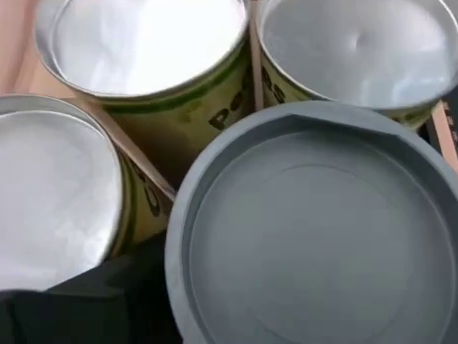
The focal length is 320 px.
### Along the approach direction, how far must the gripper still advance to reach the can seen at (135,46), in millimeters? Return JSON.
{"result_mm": 6}

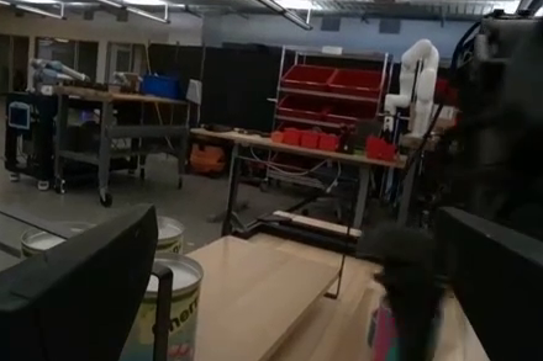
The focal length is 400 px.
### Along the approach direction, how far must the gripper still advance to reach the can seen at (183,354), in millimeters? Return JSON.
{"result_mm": 129}

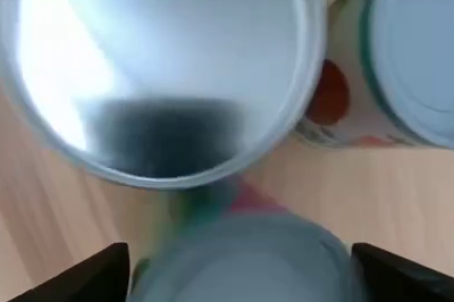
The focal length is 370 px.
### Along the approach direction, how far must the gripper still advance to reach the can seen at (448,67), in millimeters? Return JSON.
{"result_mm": 8}

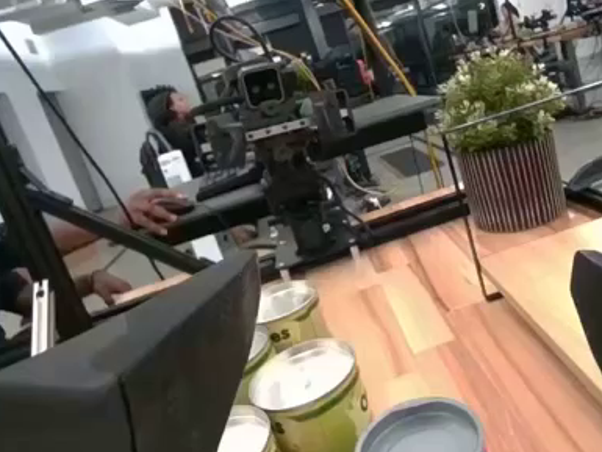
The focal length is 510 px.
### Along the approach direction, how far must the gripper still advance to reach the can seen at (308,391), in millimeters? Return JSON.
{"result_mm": 139}

